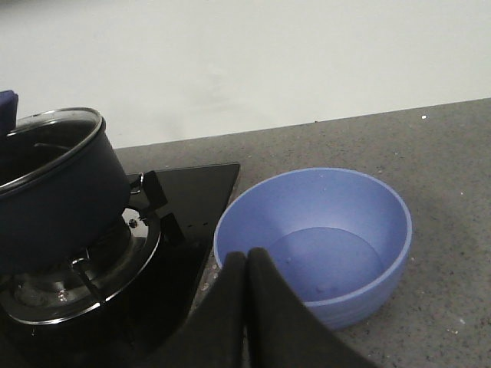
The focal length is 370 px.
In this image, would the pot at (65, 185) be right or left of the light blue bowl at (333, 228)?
Left
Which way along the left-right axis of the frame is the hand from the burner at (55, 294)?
Right
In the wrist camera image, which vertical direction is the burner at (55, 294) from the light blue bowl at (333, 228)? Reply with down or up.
Down
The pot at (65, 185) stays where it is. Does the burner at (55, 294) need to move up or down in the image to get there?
Up
